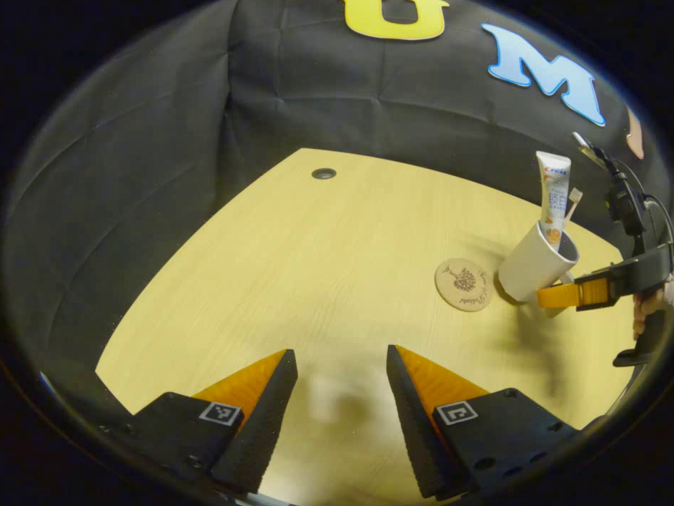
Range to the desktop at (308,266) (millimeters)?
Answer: 326 millimeters
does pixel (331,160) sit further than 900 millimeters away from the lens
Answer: no
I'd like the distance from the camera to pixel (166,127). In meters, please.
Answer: 0.433 meters
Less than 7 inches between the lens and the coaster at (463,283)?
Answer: no
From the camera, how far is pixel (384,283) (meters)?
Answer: 0.305 meters
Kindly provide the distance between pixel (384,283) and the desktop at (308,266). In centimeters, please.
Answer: 11.1 centimeters
